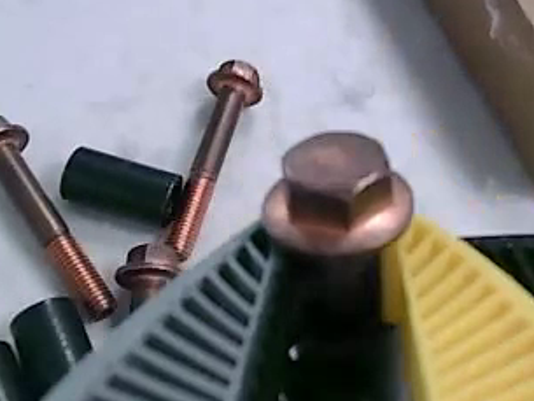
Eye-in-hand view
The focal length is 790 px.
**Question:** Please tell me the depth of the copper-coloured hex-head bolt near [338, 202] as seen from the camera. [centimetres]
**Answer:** The camera is 11.2 centimetres from the copper-coloured hex-head bolt near [338, 202].

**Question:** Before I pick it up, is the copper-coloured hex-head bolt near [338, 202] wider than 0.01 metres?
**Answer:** yep

